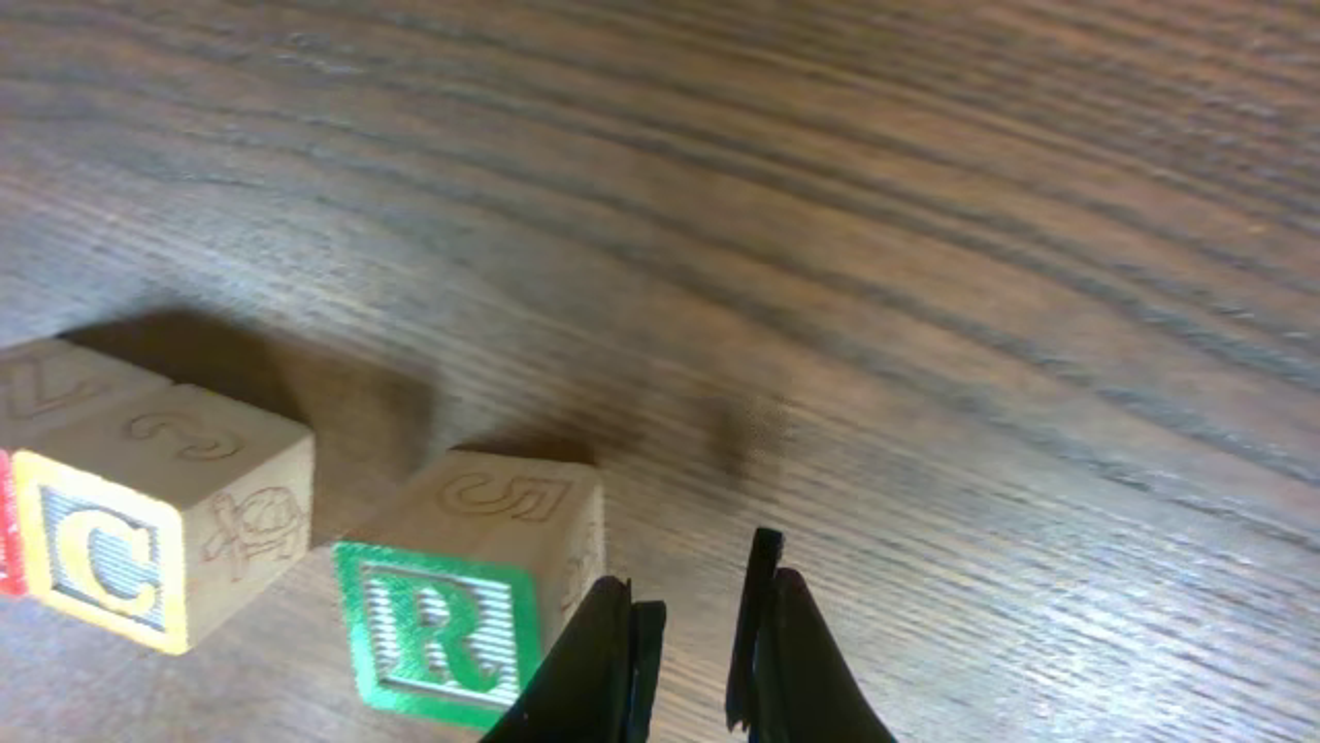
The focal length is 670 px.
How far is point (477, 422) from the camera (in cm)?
11.6
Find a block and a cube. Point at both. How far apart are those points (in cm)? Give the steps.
Block: pixel (161, 486), depth ≈ 10.1 cm
Cube: pixel (62, 382), depth ≈ 11.7 cm
Difference across the image ≈ 3.4 cm
Depth difference = 11.7 - 10.1 = 1.6 cm
Total distance = √(difference across the image² + depth difference²) = √(3.4² + 1.6²) = 3.8 cm
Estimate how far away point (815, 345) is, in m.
0.10
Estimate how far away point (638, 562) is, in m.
0.12
